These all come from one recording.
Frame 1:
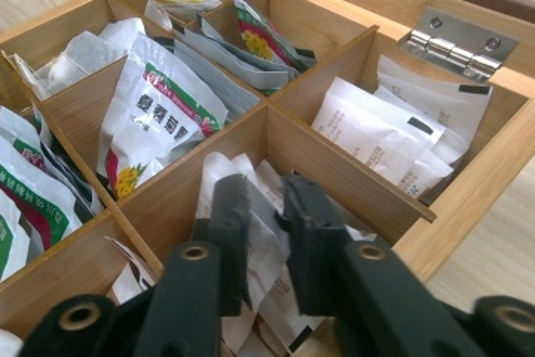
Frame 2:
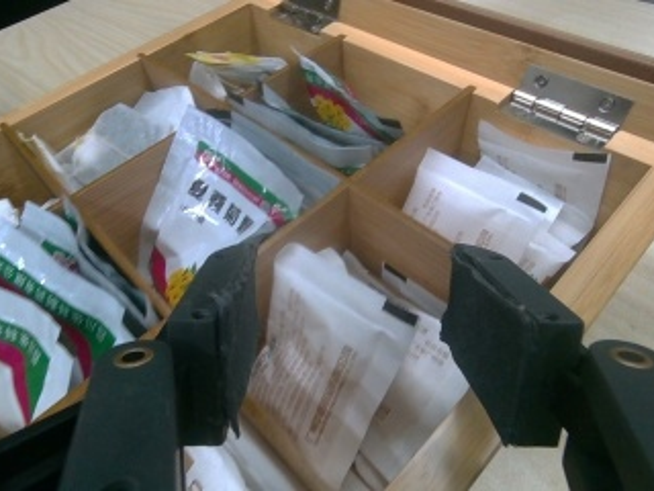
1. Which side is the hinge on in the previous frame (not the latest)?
Right.
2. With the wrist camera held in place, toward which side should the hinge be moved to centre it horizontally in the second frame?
Left.
